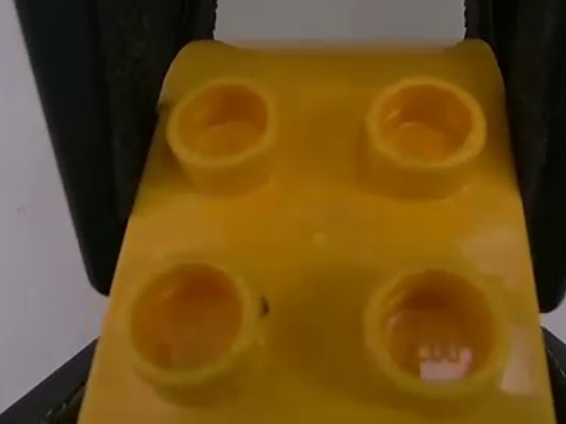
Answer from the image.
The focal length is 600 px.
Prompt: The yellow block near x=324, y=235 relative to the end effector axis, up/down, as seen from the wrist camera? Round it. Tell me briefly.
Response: Roughly 0.04 meters up.

